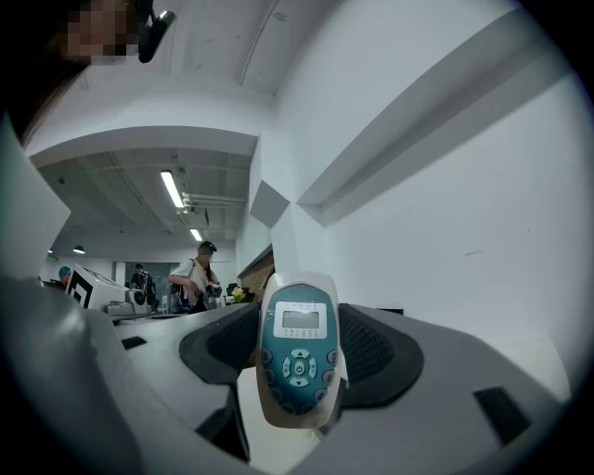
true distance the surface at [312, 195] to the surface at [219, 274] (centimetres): 570.4
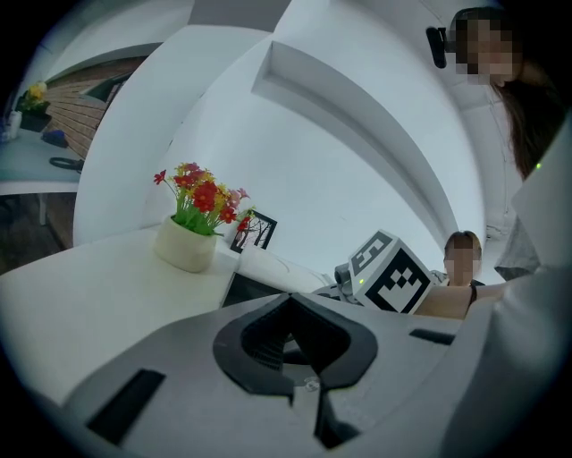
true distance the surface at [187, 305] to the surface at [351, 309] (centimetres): 21.3
